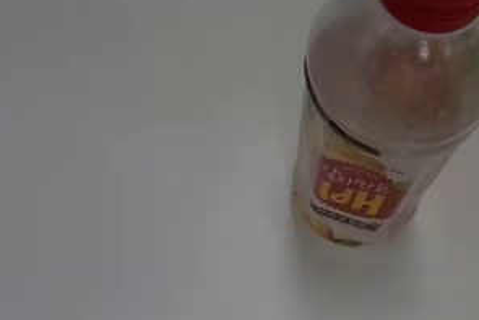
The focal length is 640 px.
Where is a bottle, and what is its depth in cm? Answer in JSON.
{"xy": [392, 77], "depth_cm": 19.2}
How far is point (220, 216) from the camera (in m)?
0.343
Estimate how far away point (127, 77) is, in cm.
36.4
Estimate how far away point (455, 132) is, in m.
0.210
